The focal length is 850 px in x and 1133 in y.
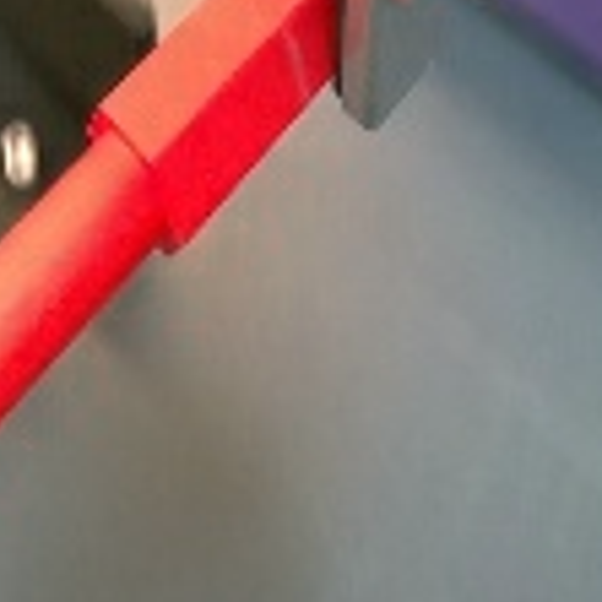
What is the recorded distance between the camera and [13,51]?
0.825 feet

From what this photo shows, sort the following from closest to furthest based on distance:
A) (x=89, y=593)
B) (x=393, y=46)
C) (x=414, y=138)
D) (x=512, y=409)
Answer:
(x=393, y=46) → (x=89, y=593) → (x=512, y=409) → (x=414, y=138)

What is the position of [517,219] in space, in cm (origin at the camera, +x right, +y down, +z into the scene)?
(6.4, -1.9, 25.3)

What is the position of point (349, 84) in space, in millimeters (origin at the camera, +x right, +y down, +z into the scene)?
(8, -28, 144)

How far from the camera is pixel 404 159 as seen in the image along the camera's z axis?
0.26 meters

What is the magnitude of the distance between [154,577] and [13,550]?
0.03 metres

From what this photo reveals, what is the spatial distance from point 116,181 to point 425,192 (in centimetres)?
14.2

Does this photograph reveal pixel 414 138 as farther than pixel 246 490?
Yes

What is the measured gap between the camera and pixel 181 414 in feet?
0.71

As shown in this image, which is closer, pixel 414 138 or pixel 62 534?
pixel 62 534

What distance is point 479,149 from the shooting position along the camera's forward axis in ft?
0.86

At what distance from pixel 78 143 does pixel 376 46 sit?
13.0cm

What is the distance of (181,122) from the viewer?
0.421 ft

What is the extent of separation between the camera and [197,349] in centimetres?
22.4

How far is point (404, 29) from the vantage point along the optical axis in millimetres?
135

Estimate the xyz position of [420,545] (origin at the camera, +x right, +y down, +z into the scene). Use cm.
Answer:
(2.8, 4.3, 20.9)

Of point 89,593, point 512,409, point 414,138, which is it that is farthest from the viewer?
point 414,138

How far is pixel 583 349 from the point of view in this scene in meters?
0.24

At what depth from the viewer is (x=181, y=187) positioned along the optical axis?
0.431 ft

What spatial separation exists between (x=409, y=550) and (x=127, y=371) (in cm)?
7.8

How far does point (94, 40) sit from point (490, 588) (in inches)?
5.67

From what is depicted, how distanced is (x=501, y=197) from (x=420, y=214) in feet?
0.09
